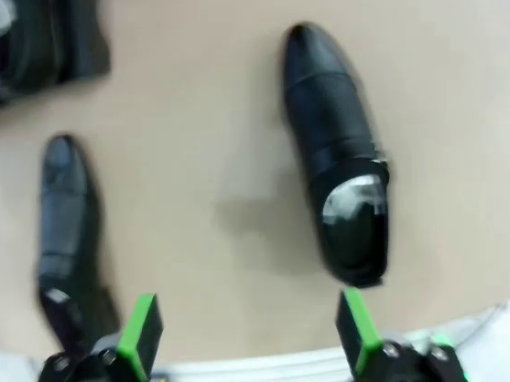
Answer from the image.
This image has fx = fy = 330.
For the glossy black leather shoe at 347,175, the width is 0.069 m.
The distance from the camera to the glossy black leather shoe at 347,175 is 0.269 m.
